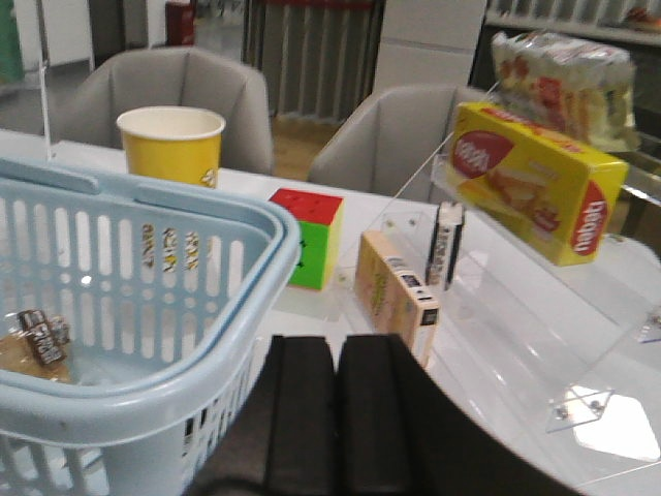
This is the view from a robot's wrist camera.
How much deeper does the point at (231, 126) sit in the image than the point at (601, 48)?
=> 62.0 cm
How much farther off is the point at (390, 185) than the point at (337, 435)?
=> 100.4 cm
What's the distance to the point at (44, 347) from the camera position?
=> 41.0 cm
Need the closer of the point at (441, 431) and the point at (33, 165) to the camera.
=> the point at (441, 431)
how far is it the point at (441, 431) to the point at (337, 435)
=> 1.8 cm
